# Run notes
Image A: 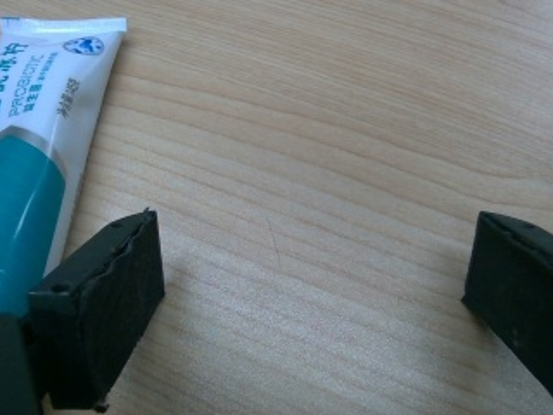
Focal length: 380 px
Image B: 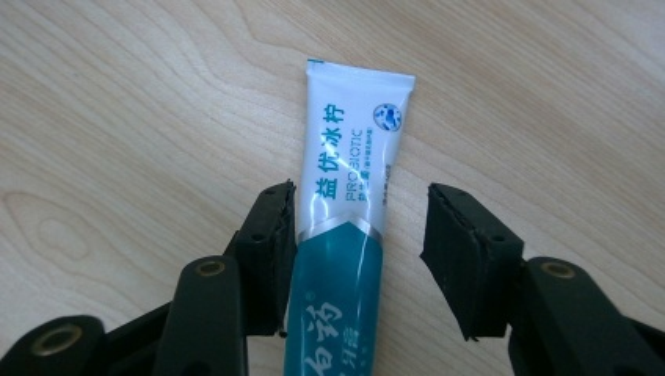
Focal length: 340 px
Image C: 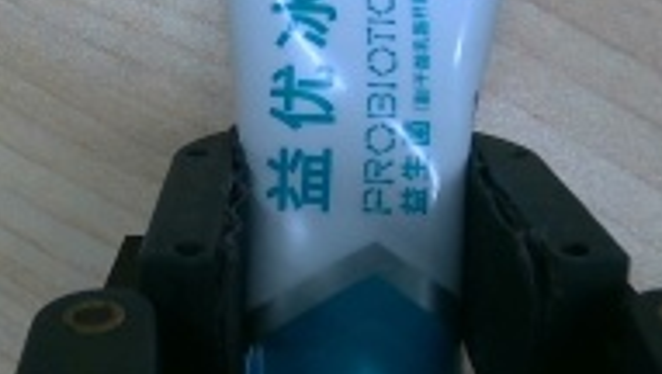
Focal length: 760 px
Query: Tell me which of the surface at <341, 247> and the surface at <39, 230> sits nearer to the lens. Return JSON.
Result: {"result": "surface at <341, 247>"}
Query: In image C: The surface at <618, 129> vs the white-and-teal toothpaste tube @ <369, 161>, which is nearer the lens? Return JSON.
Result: {"result": "white-and-teal toothpaste tube @ <369, 161>"}
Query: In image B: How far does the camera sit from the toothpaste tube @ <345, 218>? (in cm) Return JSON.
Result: {"result_cm": 12.8}
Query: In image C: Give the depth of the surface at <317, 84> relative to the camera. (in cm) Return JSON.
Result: {"result_cm": 8.3}
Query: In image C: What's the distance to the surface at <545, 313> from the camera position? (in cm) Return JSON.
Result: {"result_cm": 7.2}
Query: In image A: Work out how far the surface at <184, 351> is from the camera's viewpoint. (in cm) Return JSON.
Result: {"result_cm": 9.4}
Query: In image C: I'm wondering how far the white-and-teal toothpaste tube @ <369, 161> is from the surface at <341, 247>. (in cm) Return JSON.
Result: {"result_cm": 1.0}
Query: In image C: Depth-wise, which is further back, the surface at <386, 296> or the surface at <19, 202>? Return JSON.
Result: {"result": "surface at <19, 202>"}
